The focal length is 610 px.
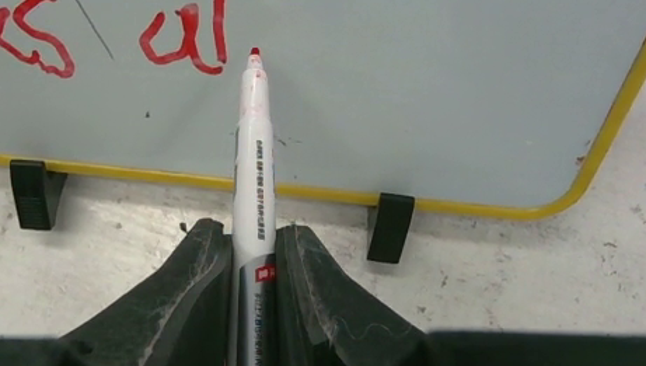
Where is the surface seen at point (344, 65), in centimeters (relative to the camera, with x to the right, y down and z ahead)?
(0.6, -3.8, 19.8)

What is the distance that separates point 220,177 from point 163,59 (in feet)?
0.183

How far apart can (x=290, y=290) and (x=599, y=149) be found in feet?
0.520

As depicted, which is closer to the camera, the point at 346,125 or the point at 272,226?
the point at 272,226

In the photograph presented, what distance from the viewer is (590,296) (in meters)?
0.259

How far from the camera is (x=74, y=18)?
0.623ft

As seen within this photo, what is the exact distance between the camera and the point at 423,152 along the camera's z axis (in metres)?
0.222

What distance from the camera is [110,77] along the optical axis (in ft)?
0.674

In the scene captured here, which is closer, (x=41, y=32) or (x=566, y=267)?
(x=41, y=32)

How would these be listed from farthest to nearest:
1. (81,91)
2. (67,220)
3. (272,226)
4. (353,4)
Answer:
1. (67,220)
2. (81,91)
3. (353,4)
4. (272,226)

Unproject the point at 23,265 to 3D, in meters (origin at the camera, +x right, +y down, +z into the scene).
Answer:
(-0.126, 0.035, 0.245)

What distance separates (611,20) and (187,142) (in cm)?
14.5

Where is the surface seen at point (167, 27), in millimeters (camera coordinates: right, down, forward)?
(-50, -50, 191)

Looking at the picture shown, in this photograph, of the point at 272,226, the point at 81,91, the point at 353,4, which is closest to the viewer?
the point at 272,226

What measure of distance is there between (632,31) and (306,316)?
151 millimetres

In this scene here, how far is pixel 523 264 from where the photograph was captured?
261mm

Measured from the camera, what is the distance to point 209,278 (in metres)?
0.101

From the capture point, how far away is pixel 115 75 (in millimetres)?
205

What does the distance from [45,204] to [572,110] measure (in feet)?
0.641

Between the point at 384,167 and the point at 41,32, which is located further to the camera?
the point at 384,167

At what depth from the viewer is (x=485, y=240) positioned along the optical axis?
10.34 inches

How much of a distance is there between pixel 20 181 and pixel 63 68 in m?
0.054

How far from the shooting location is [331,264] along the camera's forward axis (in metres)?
0.112
